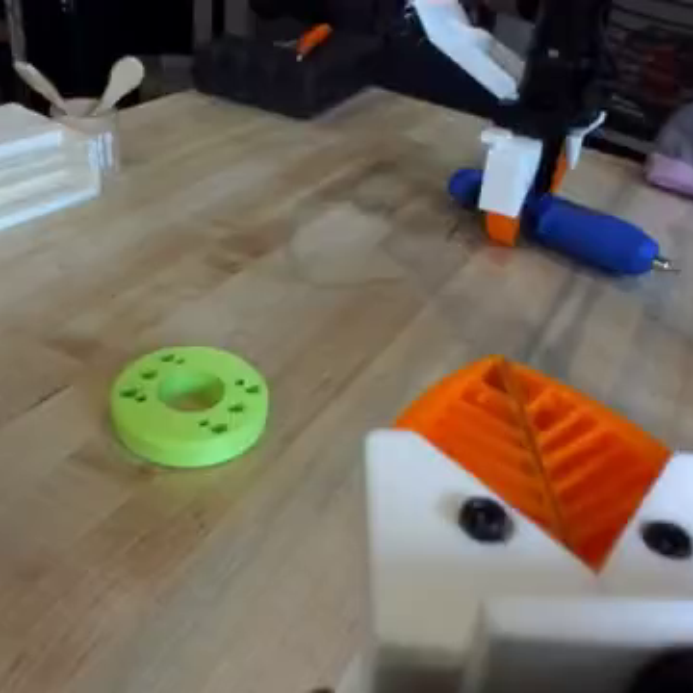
I'm wondering whether the lime-green disc at [191, 397] is less wide than 4 cm.
Options: No | Yes
No
